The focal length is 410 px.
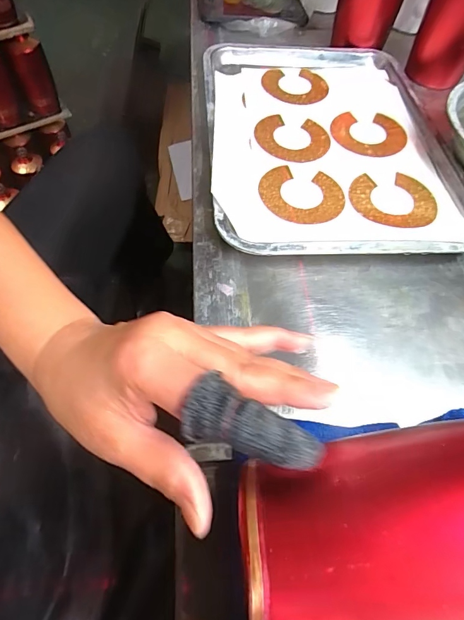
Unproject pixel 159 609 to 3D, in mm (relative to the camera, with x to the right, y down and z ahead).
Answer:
(-53, 214, 318)

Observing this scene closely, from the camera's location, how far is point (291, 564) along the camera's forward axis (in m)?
0.169

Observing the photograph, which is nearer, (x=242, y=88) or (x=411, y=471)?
(x=411, y=471)

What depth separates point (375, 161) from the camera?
42.8cm

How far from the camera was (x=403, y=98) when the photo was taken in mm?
487

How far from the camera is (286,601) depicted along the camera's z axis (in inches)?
6.52

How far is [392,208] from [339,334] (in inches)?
6.06

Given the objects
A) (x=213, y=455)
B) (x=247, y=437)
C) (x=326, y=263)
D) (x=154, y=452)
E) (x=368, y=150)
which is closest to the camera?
(x=247, y=437)

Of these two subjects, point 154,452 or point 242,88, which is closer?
point 154,452

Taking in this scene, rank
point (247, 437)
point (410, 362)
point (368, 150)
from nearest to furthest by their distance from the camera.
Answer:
point (247, 437), point (410, 362), point (368, 150)

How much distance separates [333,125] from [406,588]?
1.431 ft

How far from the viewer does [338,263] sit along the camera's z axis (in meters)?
0.355

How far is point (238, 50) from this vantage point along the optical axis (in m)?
0.496

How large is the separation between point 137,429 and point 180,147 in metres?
1.193

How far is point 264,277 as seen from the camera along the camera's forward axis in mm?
345

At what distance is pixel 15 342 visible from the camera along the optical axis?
0.238 metres

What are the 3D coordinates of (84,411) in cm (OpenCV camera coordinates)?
(-7.1, 4.7, 20.0)

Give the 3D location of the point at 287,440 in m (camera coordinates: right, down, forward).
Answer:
(0.022, 0.050, 0.167)

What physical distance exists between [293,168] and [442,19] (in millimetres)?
294

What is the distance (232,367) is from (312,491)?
6.1 centimetres

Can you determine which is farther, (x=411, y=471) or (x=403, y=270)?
(x=403, y=270)

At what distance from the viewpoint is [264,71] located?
1.631 feet

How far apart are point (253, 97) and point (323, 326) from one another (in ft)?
1.015
